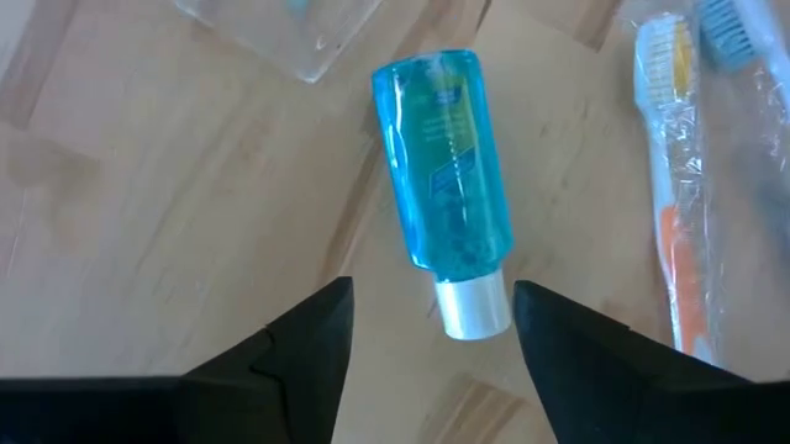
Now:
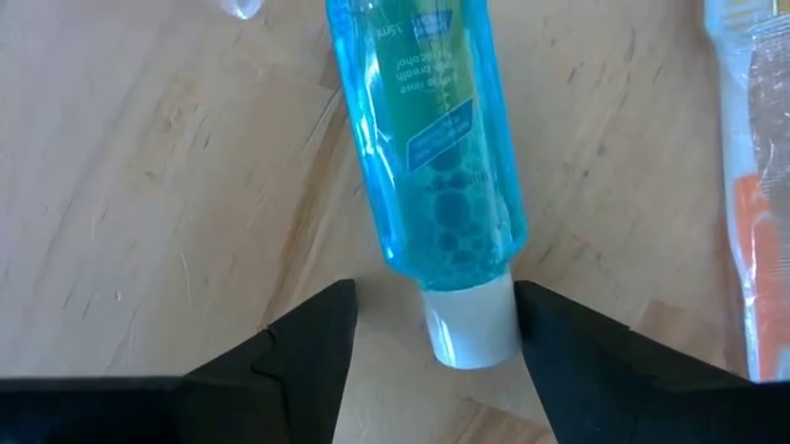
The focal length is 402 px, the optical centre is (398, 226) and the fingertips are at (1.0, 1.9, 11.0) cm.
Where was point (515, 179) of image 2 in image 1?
[504, 202]
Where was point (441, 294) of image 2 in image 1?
[451, 284]
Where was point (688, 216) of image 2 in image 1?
[628, 237]
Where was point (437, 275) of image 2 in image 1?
[450, 270]
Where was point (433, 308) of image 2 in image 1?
[444, 295]
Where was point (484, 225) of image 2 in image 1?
[483, 234]
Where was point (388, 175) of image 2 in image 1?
[415, 198]
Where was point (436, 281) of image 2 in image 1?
[449, 274]
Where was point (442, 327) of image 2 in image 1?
[450, 308]
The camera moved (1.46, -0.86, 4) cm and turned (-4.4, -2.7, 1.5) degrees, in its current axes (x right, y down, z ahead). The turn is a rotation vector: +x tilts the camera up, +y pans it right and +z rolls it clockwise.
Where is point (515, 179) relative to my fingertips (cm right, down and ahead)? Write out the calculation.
In image 1: (504, 202)
Lens distortion: small
Without the rotation = (504, 202) rotated by (4.4, 2.7, -1.5) degrees = (524, 167)
Disparity in y = 167 - 179 = -12 px
Pixels from centre = 167 - 226 = -59 px
Depth = (focal length * move down - pixels from centre * move ahead) / disparity = (402 * (-0.86) - (-59) * 4) / (-12) = (-345.72 - (-236)) / (-12) = -109.72 / (-12) = 9.1 cm
Right of the camera = (x - centre x) * depth / focal length = (515 - 398) * 9.1 / 402 = 2.6 cm
Down from the camera = (y - centre y) * depth / focal length = (179 - 226) * 9.1 / 402 = -1.1 cm
From the fingertips = (right, down, depth) - fingertips = (2.6, -1.1, 9.1) - (1.0, 1.9, 11.0) = (1.6, -3.0, -1.9) cm
Is that point where the fingertips would close? no
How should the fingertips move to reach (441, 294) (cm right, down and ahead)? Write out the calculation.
In image 1: (451, 284)
Lens distortion: small
Without the rotation = (451, 284) rotated by (4.4, 2.7, -1.5) degrees = (471, 251)
Disparity in y = 251 - 294 = -43 px
Pixels from centre = 251 - 226 = 25 px
Depth = (focal length * move down - pixels from centre * move ahead) / disparity = (402 * (-0.86) - 25 * 4) / (-43) = (-345.72 - 100) / (-43) = -445.72 / (-43) = 10.4 cm
Right of the camera = (x - centre x) * depth / focal length = (441 - 398) * 10.4 / 402 = 1.1 cm
Down from the camera = (y - centre y) * depth / focal length = (294 - 226) * 10.4 / 402 = 1.8 cm
From the fingertips = (right, down, depth) - fingertips = (1.1, 1.8, 10.4) - (1.0, 1.9, 11.0) = (0.1, -0.1, -0.6) cm
Is that point where the fingertips would close? yes
